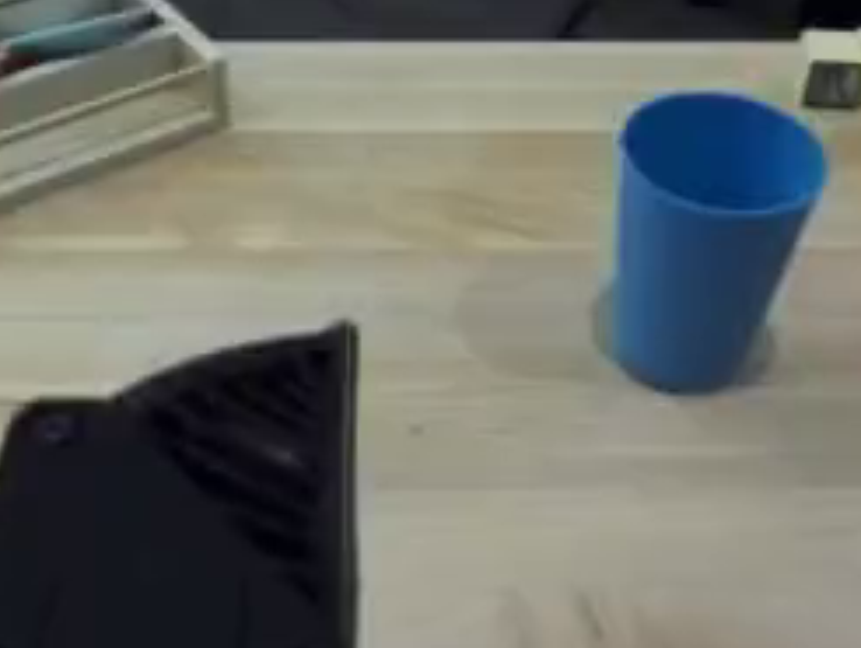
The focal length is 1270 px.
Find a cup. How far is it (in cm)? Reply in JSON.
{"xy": [708, 239], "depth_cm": 44.7}
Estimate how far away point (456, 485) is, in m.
0.48
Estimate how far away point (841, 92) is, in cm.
66.1
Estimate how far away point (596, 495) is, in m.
0.47
